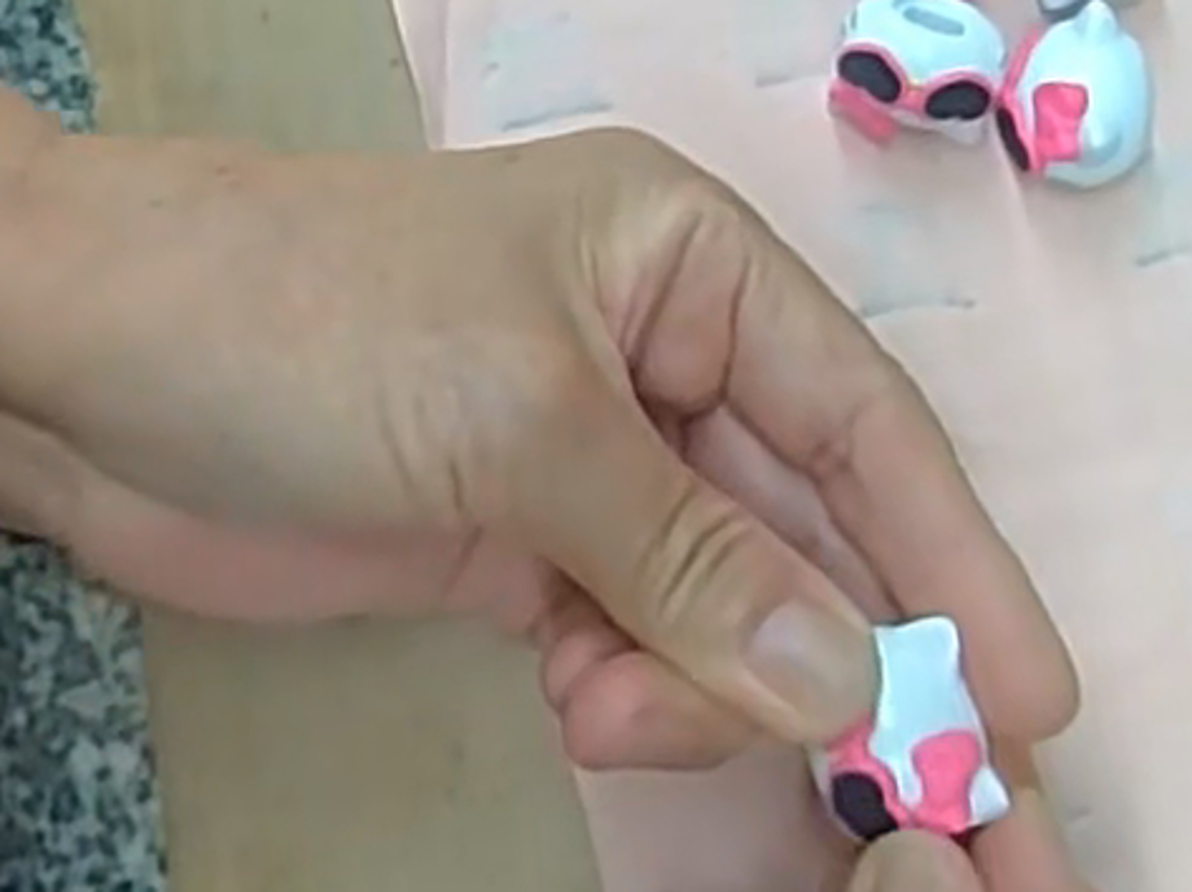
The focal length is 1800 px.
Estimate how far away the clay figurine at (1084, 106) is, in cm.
27.6
